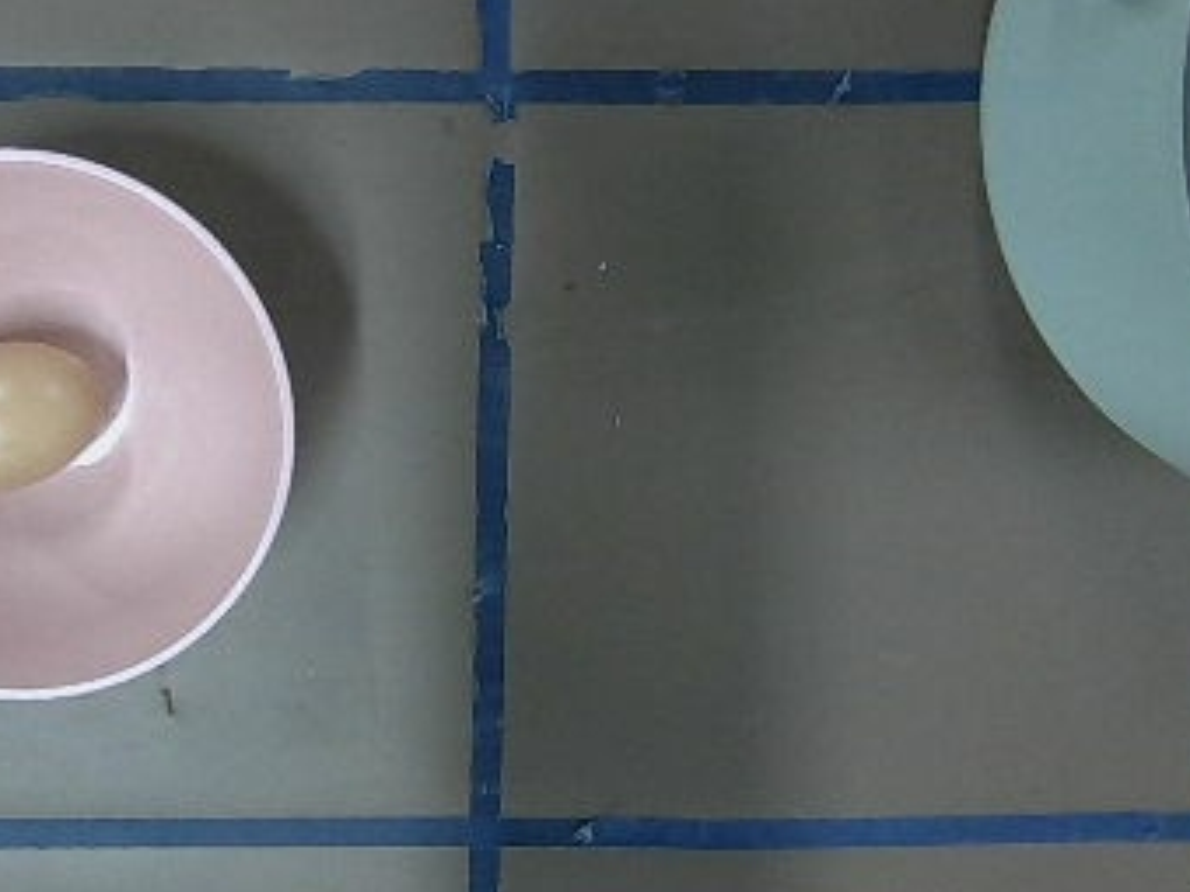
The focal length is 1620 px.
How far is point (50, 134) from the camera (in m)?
0.489
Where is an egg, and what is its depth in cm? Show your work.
Position in the image: (5, 414)
Edges: (10, 341), (10, 487)
Span in the image = 487 - 341 = 146 px
Actual span ~ 4.3 cm
Distance from the camera = focal length * actual span / span in the image = 1620 * 4.3 / 146 = 47.7 cm
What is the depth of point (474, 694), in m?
0.518
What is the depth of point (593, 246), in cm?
49.5
